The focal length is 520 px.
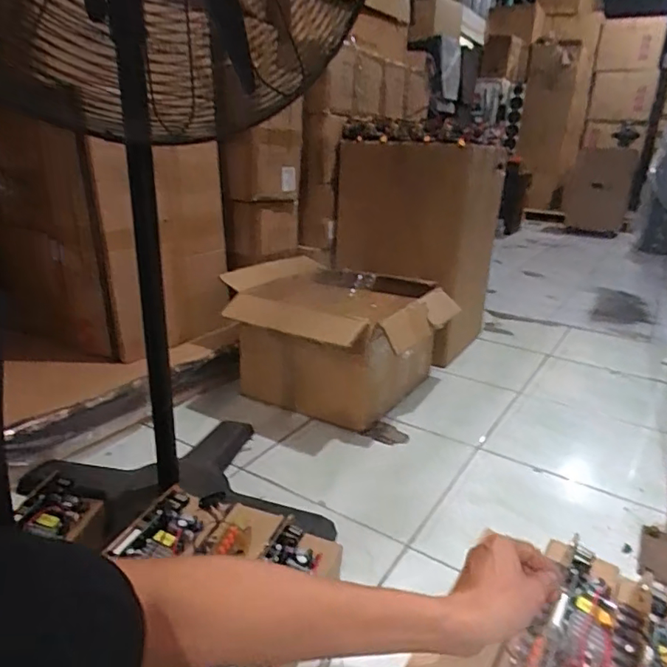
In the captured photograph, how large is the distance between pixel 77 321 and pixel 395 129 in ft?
3.45

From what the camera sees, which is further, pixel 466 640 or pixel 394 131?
pixel 394 131

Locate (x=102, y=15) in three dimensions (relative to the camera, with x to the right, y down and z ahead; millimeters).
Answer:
(-339, -465, 766)

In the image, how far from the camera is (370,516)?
101.2cm

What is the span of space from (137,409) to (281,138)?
826 mm

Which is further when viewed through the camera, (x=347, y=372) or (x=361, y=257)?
(x=361, y=257)

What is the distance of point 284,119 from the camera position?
1457mm

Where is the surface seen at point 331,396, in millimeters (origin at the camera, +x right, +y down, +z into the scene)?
(-5, 165, 1366)

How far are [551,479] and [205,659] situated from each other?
0.98 meters

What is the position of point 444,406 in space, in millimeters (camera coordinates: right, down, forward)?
(305, 201, 1437)

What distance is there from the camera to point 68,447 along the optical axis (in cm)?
110.4

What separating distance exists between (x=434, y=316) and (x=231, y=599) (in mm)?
1084

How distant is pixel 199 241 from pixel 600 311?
1796 mm

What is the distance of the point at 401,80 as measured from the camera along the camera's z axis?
1.87 metres

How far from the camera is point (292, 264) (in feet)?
5.31

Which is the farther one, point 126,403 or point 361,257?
point 361,257

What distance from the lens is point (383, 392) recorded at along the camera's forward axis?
4.291ft

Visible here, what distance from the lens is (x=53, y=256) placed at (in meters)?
1.32

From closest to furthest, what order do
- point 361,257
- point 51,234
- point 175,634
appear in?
1. point 175,634
2. point 51,234
3. point 361,257

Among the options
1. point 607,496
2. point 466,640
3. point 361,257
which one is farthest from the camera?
point 361,257

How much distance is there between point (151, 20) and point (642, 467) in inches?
51.19

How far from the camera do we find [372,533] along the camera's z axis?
978 mm

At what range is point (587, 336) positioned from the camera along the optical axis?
2061 mm
